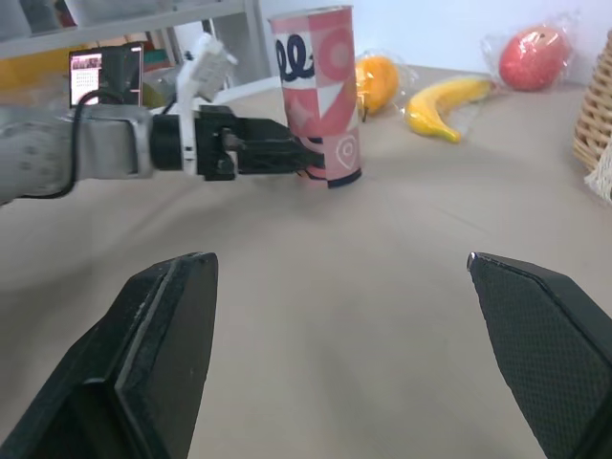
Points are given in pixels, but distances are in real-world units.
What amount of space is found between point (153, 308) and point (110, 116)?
0.931ft

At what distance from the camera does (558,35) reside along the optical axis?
1.491ft

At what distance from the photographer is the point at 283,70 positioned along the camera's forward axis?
0.306m

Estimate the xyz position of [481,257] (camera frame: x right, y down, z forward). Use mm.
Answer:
(45, 7, 97)

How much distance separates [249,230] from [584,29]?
1.797ft

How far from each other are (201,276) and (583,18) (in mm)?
654

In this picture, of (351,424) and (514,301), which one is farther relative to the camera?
(351,424)

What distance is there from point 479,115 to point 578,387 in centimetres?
46.0

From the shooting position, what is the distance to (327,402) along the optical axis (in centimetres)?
17.8

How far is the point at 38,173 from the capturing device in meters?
0.270

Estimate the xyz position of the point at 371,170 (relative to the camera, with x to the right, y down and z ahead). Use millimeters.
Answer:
(64, -61, 378)

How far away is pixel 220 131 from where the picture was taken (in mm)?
312

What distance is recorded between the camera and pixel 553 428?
0.224ft

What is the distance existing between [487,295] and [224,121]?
27.0cm

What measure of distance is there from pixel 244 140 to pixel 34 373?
0.220 m

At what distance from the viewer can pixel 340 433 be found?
0.164 meters

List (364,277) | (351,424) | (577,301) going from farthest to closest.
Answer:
(364,277) > (351,424) > (577,301)

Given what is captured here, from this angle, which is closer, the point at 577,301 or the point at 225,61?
the point at 577,301

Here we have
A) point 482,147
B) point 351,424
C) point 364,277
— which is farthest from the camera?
point 482,147

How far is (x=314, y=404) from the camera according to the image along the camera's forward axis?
178 mm

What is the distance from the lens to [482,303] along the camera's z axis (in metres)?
0.098

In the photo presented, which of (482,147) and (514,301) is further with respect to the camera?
(482,147)

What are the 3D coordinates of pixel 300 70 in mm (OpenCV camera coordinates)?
(-6, -127, 296)
